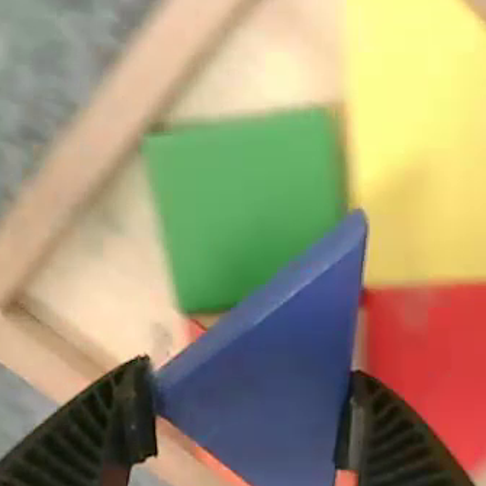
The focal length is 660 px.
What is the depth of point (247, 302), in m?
0.111
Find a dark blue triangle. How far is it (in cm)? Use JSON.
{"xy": [277, 372], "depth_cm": 11.2}
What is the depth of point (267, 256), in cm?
13.2
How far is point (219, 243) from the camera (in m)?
0.132
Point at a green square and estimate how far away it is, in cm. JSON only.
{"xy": [241, 205], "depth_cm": 12.9}
